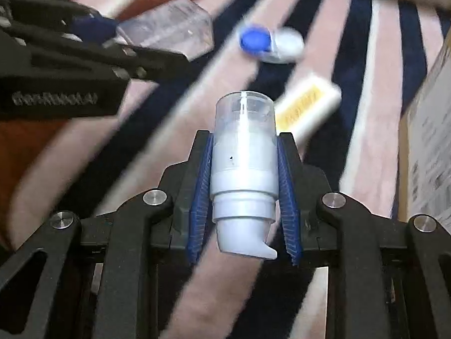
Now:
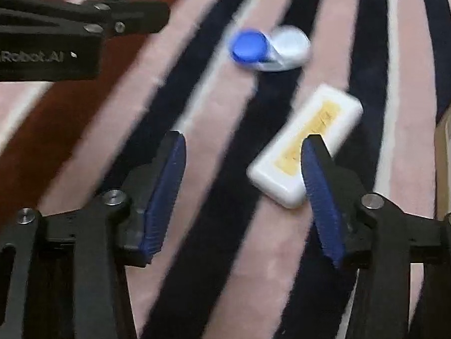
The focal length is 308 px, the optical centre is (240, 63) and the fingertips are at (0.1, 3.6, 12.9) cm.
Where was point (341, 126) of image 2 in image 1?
[323, 106]
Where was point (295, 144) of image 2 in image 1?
[287, 112]
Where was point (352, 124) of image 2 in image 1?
[332, 106]
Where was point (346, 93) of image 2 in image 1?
[329, 86]
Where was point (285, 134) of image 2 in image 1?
[279, 107]
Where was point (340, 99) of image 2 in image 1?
[324, 86]
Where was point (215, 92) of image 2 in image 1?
[223, 72]
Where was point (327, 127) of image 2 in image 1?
[313, 104]
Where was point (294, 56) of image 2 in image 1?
[291, 52]
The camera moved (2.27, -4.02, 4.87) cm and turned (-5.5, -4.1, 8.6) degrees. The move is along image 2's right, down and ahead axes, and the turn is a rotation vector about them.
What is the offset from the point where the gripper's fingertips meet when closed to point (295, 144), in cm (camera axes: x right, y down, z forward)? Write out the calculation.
Same point in image 1: (287, 112)
Lens distortion: small
Without the rotation = (287, 112) rotated by (5.5, 4.1, -8.6) degrees = (314, 73)
Shift in y = 73 − 144 = -71 px
Pixels from centre = 73 − 63 = 10 px
Depth = (focal length × move down − pixels from centre × move ahead) ÷ shift = (308 × (-4.02) − 10 × 4.87) ÷ (-71) = (-1238.16 − 48.7) ÷ (-71) = -1286.86 ÷ (-71) = 18.1 cm
Right of the camera ≈ 3.4 cm
Down from the camera ≈ 5.0 cm
Offset = (right, down, depth) − fingertips = (3.4, 5.0, 18.1) − (0.1, 3.6, 12.9) = (3.3, 1.4, 5.2) cm
Between the fingers? no
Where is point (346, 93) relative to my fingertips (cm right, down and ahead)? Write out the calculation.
Same point in image 1: (329, 86)
Lens distortion: small
Without the rotation = (329, 86) rotated by (5.5, 4.1, -8.6) degrees = (354, 41)
Shift in y = 41 − 93 = -52 px
Pixels from centre = 41 − 63 = -22 px
Depth = (focal length × move down − pixels from centre × move ahead) ÷ shift = (308 × (-4.02) − (-22) × 4.87) ÷ (-52) = (-1238.16 − (-107.14)) ÷ (-52) = -1131.02 ÷ (-52) = 21.8 cm
Right of the camera ≈ 7.8 cm
Down from the camera ≈ 2.2 cm
Offset = (right, down, depth) − fingertips = (7.8, 2.2, 21.8) − (0.1, 3.6, 12.9) = (7.7, -1.4, 8.9) cm
Between the fingers? no
